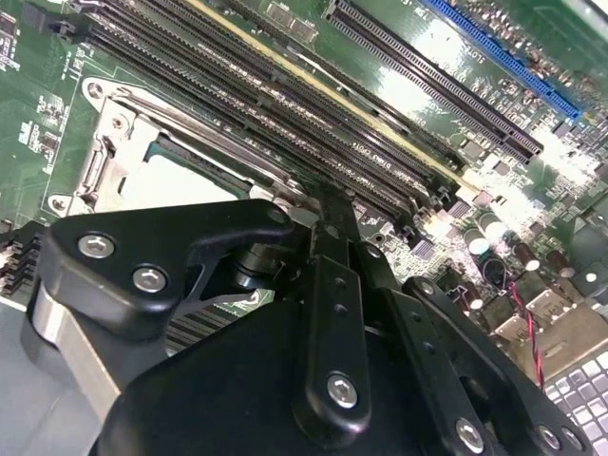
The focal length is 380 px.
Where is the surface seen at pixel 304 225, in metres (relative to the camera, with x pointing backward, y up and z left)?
(-0.126, 0.000, -0.001)

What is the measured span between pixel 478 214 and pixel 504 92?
0.164 ft

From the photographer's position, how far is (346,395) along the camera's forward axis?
0.063 m

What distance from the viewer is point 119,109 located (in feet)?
0.451

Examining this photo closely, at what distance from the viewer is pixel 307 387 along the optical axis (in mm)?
61

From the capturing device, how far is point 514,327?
17.1 cm

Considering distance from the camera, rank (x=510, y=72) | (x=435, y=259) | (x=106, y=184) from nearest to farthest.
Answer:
(x=510, y=72), (x=106, y=184), (x=435, y=259)

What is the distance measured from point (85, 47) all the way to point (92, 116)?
2.5 centimetres

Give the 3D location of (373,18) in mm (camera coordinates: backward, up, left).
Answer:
(-120, 67, -23)

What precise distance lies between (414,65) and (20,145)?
15.6 centimetres

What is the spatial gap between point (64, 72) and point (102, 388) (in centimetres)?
12.3

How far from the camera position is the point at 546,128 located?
140 mm

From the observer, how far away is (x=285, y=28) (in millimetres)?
125

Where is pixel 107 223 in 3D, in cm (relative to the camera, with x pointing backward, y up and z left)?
(-7.8, 0.0, 4.0)

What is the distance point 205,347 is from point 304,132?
0.096 meters

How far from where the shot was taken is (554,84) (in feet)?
0.370

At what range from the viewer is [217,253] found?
0.094 meters

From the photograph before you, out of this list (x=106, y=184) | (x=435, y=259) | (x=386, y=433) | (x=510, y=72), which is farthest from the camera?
(x=435, y=259)

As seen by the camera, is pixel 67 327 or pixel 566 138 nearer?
pixel 67 327

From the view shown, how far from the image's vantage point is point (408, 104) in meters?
0.136

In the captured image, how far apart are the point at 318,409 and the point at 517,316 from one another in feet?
0.476

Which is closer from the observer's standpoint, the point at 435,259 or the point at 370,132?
the point at 370,132

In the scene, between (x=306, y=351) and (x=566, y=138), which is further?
(x=566, y=138)
